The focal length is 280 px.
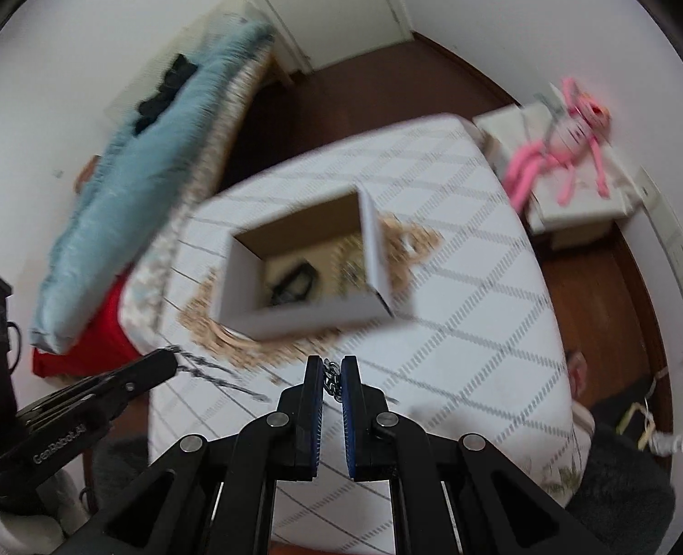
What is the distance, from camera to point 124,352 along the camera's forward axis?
18.03 inches

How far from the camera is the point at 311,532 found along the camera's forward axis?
0.198m

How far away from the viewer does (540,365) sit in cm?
19.8

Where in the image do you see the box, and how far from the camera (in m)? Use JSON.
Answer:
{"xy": [315, 318], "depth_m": 0.268}

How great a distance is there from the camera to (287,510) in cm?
21.7

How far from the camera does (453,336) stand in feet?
0.803

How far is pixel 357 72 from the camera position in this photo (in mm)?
1501

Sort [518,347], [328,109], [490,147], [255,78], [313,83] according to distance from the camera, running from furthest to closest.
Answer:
[313,83]
[328,109]
[255,78]
[490,147]
[518,347]

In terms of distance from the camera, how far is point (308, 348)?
29.7 cm

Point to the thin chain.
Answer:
(216,381)

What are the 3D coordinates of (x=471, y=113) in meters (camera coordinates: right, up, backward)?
(0.561, 0.709, -0.970)

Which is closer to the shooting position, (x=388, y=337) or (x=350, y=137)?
(x=388, y=337)

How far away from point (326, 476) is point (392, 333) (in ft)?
0.523

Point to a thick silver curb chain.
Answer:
[332, 381]

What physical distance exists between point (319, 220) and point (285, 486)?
0.980ft

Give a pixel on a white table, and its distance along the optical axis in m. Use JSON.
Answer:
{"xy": [470, 302], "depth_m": 0.252}

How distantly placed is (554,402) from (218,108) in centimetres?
112.4

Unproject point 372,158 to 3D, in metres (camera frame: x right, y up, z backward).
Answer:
(0.047, 0.178, -0.392)

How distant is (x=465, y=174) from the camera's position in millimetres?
318

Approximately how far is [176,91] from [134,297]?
1.236 meters

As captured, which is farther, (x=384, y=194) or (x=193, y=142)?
(x=193, y=142)
